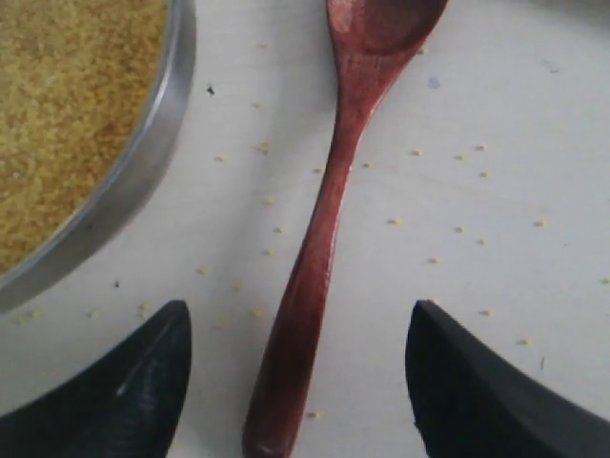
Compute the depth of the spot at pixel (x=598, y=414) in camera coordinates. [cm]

~14.0 cm.

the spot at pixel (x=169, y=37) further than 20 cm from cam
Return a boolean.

False

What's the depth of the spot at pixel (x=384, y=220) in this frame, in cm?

~15.3 cm.

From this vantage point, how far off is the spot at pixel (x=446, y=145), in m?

~0.156 m.

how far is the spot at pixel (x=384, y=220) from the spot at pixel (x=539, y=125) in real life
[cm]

~6.0 cm.

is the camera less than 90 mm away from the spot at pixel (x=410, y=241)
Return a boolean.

False

